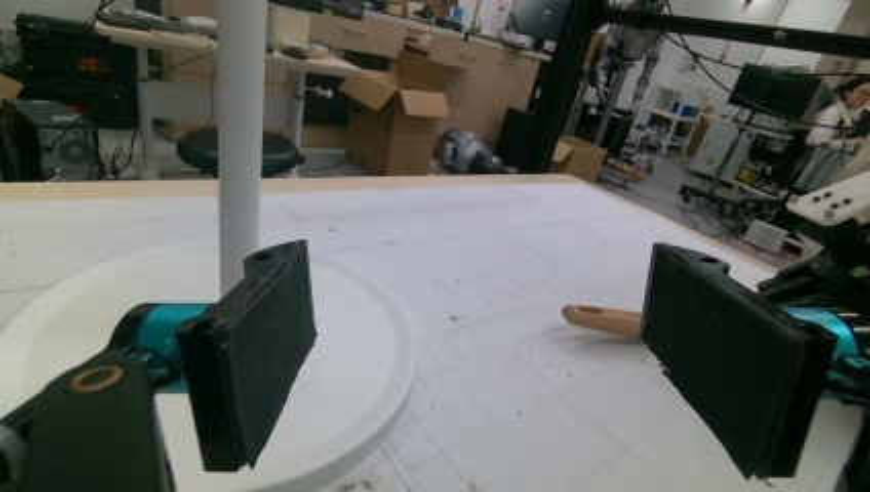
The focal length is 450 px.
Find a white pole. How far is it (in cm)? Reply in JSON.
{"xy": [234, 31], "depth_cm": 17.8}
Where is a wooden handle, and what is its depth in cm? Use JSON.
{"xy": [618, 322], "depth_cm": 33.0}
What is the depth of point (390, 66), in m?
2.821
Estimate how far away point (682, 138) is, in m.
4.752
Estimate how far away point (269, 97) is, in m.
1.921
